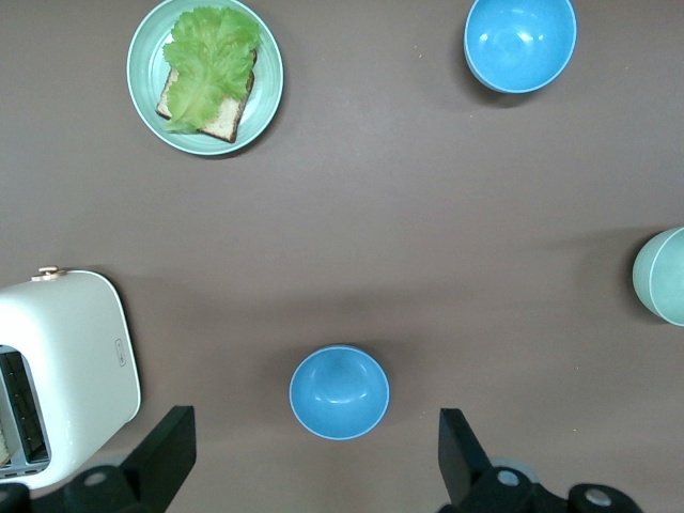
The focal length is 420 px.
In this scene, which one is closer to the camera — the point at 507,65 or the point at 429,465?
the point at 507,65

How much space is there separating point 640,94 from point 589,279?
25.6cm

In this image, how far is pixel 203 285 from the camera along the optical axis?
589 mm

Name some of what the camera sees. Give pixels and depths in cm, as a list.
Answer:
- brighter blue bowl (518, 40): 53.4 cm
- table (426, 234): 57.8 cm
- white toaster (64, 374): 44.8 cm
- green bowl (663, 276): 57.3 cm

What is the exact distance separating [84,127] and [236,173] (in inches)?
8.42

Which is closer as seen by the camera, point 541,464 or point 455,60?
point 455,60

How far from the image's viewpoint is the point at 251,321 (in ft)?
1.956

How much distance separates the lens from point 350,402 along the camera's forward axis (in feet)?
1.955

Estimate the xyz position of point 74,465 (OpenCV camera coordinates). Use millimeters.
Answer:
(-308, 232, 467)

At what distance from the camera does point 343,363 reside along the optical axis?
0.593 metres

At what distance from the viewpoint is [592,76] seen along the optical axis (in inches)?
21.51

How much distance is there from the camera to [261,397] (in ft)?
2.010

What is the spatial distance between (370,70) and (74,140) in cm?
41.2

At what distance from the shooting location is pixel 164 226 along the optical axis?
1.891 feet

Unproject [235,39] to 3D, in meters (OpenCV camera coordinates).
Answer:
(-0.138, -0.280, 0.517)

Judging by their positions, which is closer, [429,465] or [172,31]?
[172,31]

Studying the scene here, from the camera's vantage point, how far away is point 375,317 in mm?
595

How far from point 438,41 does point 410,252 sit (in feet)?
0.926
